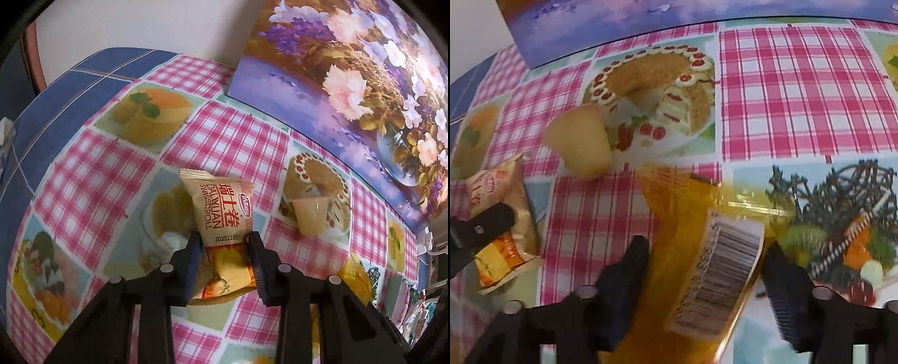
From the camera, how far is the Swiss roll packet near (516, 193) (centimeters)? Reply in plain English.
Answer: From where the picture was taken, the Swiss roll packet near (516, 193) is about 17.2 centimetres away.
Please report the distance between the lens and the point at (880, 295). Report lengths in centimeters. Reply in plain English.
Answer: Measured from the camera, the point at (880, 295) is 9.3 centimetres away.
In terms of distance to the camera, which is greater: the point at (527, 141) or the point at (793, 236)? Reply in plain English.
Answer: Of the pair the point at (527, 141) and the point at (793, 236), the one farther out is the point at (527, 141).
